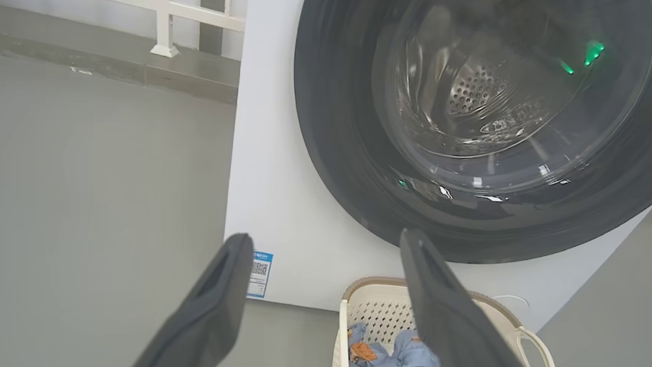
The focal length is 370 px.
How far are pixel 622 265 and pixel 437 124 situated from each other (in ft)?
2.958

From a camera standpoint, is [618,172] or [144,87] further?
[144,87]

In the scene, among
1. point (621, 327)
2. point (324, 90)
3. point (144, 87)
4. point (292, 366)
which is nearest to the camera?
point (324, 90)

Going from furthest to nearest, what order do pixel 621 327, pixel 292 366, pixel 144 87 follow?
pixel 144 87, pixel 621 327, pixel 292 366

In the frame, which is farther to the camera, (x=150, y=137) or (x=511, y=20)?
(x=150, y=137)

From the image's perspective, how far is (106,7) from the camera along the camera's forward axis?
1.237 meters

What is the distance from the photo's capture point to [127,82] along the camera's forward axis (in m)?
1.170

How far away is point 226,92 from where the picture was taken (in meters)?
1.163

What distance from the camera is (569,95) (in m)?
0.452

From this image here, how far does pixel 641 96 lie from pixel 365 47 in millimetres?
322

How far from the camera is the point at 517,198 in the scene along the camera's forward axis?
48.0 centimetres

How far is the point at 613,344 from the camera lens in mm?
745

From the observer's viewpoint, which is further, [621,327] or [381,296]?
[621,327]

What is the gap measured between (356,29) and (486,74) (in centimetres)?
18.9

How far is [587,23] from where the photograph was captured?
39.7 centimetres

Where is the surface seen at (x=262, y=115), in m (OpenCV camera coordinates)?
(-0.072, -0.077, 0.432)

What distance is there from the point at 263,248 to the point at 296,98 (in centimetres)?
24.6

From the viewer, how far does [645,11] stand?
370 millimetres

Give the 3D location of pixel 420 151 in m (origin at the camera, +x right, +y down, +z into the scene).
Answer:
(0.124, -0.040, 0.486)

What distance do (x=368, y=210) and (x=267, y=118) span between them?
167mm

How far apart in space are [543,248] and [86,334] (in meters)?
0.633

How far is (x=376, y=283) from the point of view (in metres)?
0.559

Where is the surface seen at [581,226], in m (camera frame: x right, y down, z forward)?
(0.328, 0.056, 0.468)
